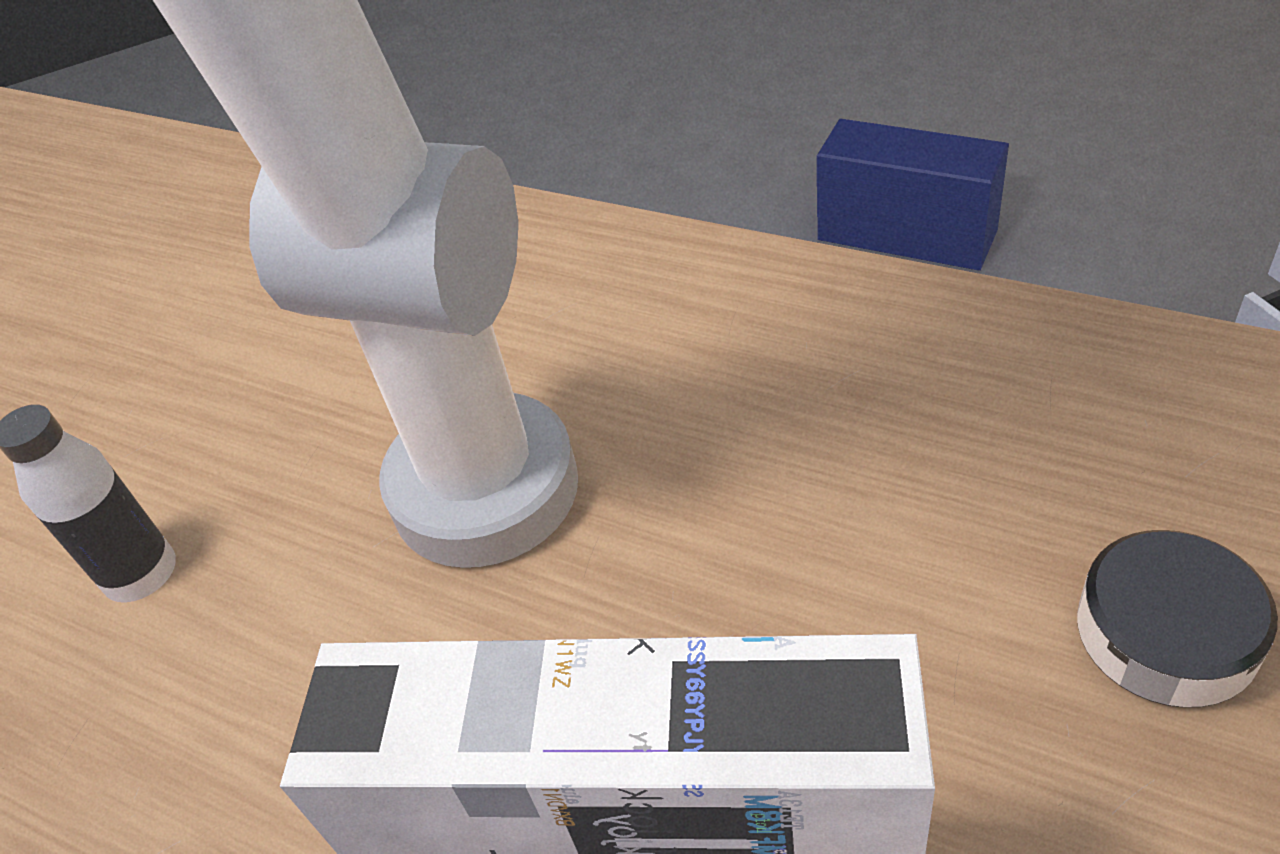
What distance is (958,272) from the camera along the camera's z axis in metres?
0.757

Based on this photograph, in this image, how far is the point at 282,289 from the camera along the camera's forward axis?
51.7 centimetres

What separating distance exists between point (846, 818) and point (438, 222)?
29.1 centimetres

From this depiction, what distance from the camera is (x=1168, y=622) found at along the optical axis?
522 mm

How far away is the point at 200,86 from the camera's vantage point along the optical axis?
294.1cm

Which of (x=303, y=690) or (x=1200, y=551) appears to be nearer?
(x=1200, y=551)

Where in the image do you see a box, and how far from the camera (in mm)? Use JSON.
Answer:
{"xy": [617, 746], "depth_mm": 378}

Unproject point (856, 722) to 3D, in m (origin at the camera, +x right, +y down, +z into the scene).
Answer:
(0.073, 0.100, 0.372)

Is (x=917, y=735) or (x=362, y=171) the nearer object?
(x=917, y=735)

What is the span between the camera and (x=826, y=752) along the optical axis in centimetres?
36.7

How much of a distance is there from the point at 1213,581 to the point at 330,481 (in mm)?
504

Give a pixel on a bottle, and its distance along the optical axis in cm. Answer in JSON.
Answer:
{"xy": [85, 505], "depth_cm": 59.9}

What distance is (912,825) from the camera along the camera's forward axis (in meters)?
0.377

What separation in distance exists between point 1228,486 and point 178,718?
1.932ft

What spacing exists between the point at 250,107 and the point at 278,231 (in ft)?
0.282

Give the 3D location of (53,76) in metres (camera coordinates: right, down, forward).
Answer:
(-1.642, -0.982, 3.094)

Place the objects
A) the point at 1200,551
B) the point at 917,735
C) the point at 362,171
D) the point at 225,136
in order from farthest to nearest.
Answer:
1. the point at 225,136
2. the point at 1200,551
3. the point at 362,171
4. the point at 917,735

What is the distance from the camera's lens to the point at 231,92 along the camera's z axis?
1.372ft

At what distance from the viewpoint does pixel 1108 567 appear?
0.546 metres
